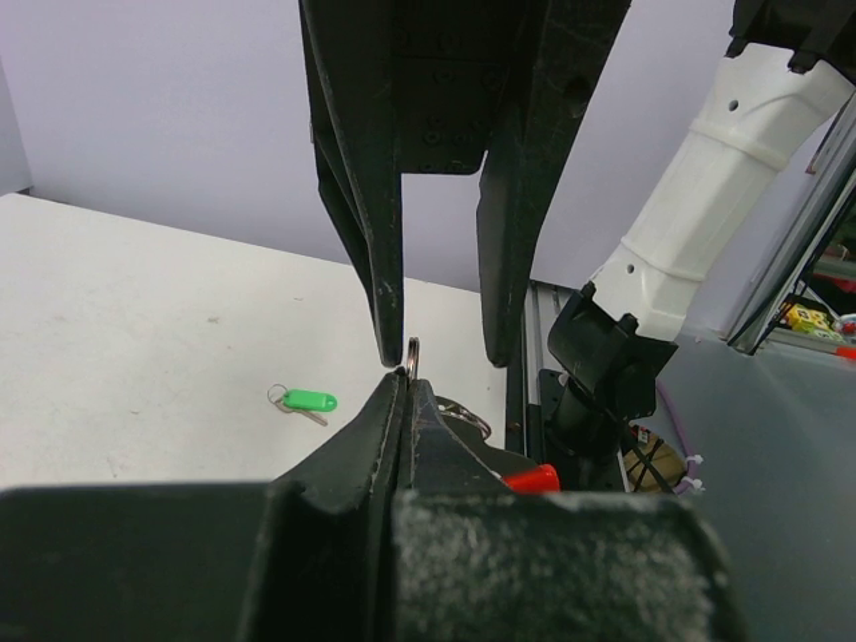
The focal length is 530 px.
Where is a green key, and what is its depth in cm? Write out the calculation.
Position in the image: (298, 400)
Endpoints: (282, 398), (336, 402)
Size in the image = sqrt((336 - 282)**2 + (402 - 398)**2) = 54 px
Real size ~ 4.8 cm
Distance from the camera = focal length * real size / size in the image = 530 * 4.8 / 54 = 47.1 cm
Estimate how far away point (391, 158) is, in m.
0.137
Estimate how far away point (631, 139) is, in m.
0.624
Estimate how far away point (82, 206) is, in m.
0.774
